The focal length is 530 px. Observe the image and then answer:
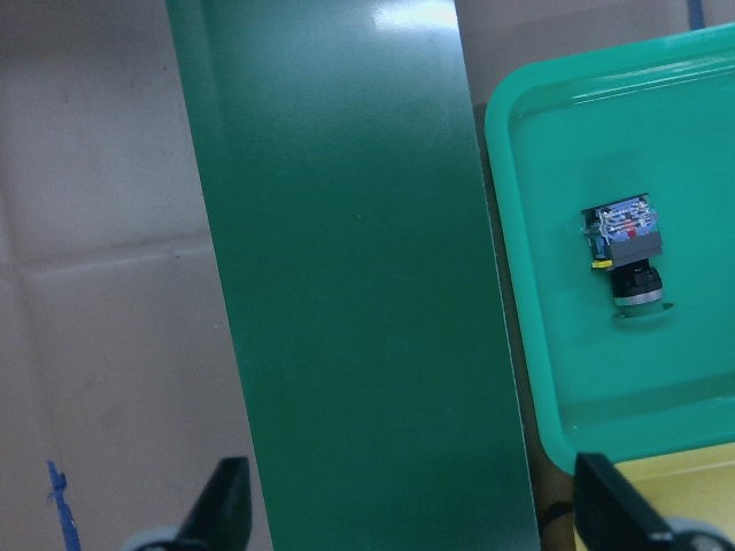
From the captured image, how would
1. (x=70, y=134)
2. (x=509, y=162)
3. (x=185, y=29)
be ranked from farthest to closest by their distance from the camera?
1. (x=70, y=134)
2. (x=509, y=162)
3. (x=185, y=29)

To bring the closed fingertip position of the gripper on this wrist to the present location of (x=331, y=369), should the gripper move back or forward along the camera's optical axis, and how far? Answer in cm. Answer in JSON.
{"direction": "forward", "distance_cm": 12.8}

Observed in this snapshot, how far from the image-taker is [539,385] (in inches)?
13.11

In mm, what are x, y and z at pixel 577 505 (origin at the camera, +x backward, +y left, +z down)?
(-144, -55, 64)

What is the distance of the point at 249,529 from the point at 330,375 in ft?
0.474

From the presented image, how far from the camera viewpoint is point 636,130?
0.348m

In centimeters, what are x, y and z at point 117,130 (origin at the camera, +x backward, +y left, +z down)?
(-34.8, 16.9, -9.3)

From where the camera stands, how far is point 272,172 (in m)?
0.279

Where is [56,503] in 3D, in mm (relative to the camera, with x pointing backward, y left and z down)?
(-366, 221, 161)

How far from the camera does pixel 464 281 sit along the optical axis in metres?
0.285

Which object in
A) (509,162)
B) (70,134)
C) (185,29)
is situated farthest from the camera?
(70,134)

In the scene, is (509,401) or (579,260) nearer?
(509,401)

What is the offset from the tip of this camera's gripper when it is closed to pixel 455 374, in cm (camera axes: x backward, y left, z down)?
(-12.9, -3.3, -0.4)

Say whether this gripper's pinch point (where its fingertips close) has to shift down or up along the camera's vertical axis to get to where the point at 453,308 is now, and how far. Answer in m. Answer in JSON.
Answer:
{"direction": "up", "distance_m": 0.040}

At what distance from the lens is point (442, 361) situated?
0.946 ft

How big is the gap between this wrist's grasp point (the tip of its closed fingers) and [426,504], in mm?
153

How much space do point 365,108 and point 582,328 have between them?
0.679 feet

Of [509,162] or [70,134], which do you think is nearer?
[509,162]

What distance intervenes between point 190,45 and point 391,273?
0.158m

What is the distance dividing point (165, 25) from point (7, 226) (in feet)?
0.559

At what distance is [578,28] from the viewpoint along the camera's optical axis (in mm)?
346

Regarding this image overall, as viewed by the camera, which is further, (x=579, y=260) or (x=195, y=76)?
(x=579, y=260)

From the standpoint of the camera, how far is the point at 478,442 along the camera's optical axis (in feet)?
0.958

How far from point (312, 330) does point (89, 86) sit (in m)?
0.225

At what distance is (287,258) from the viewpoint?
28.3cm

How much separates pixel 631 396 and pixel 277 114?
0.293 metres

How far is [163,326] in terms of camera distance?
1.173ft
